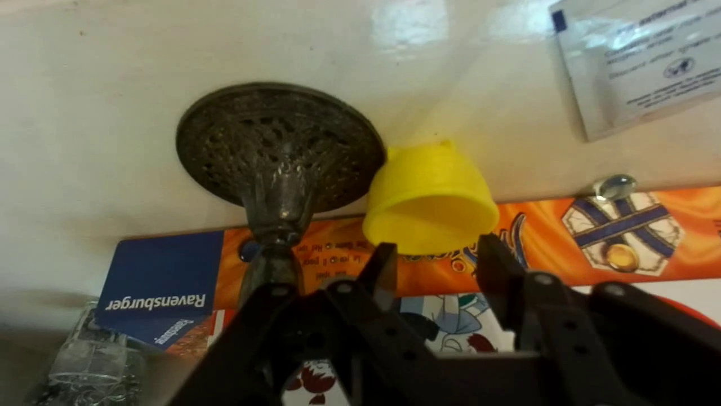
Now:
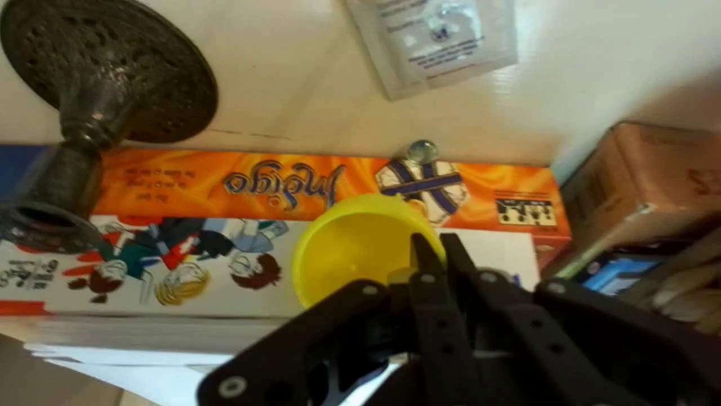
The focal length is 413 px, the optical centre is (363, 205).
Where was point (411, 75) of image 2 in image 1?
[624, 115]
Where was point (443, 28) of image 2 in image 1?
[683, 62]
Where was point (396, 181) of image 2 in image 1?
[589, 224]
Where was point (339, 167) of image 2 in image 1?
[518, 216]
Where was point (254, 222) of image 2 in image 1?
[453, 297]
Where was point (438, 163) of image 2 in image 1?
[633, 196]
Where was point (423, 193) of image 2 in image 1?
[626, 234]
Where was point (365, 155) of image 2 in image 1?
[545, 197]
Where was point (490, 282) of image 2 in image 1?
on the gripper
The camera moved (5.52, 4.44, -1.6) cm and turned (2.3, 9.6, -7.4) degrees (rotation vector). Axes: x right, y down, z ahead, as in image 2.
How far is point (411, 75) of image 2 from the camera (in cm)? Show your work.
Same point in image 1: (624, 115)
Lens distortion: small
Corrected for the turn = (624, 115) rotated by (-2.3, -9.6, 7.4) degrees = (542, 166)
Shift in x = 542 − 411 = 131 px
Pixels from centre = 542 − 363 = 179 px
Depth = (focal length × move right − pixels from centre × move ahead) / shift = (413 × 5.52 − 179 × (-1.6)) / 131 = (2279.76 − (-286.4)) / 131 = 2566.16 / 131 = 19.6 cm
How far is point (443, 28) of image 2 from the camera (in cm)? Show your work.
Same point in image 1: (683, 62)
Lens distortion: small
Corrected for the turn = (683, 62) rotated by (-2.3, -9.6, 7.4) degrees = (594, 127)
Shift in x = 594 − 443 = 151 px
Pixels from centre = 594 − 363 = 231 px
Depth = (focal length × move right − pixels from centre × move ahead) / shift = (413 × 5.52 − 231 × (-1.6)) / 151 = (2279.76 − (-369.6)) / 151 = 2649.36 / 151 = 17.5 cm
